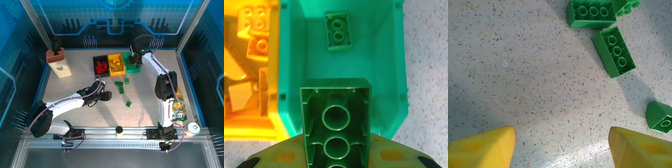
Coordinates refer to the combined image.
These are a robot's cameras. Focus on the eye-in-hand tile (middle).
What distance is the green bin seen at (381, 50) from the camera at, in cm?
18.2
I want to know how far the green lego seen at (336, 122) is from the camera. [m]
0.073
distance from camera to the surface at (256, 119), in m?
0.186
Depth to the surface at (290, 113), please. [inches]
5.6
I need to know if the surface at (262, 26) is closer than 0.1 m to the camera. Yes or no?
No
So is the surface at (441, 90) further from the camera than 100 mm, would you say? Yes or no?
Yes
